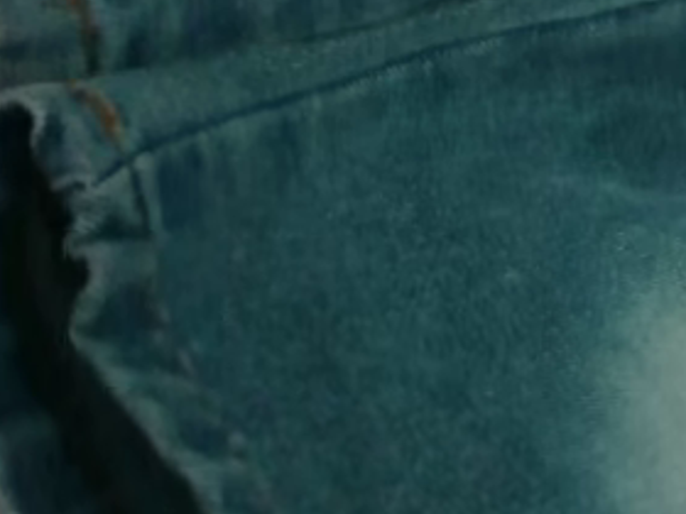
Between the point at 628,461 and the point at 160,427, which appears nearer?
the point at 160,427

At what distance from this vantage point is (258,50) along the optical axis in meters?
0.23

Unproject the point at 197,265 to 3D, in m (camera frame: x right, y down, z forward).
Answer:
(-0.021, 0.001, 0.212)

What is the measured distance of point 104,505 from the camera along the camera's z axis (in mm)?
196

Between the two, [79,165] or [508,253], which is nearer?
[79,165]

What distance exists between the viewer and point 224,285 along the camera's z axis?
21.5 cm

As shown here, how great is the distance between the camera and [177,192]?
21.1 cm

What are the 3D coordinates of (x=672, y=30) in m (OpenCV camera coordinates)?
(0.064, -0.044, 0.294)

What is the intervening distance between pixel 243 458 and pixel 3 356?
0.115 ft

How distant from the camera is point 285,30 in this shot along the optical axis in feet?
0.76

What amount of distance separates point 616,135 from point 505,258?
46mm

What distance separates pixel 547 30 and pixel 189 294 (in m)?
0.10

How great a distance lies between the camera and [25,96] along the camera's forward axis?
0.19 m

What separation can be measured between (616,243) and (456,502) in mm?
71

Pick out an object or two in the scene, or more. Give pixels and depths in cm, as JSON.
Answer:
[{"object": "shorts", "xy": [579, 373], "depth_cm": 25.1}]

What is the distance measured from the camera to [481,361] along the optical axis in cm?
23.9

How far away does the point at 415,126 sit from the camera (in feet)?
0.82

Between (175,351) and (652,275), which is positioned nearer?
(175,351)
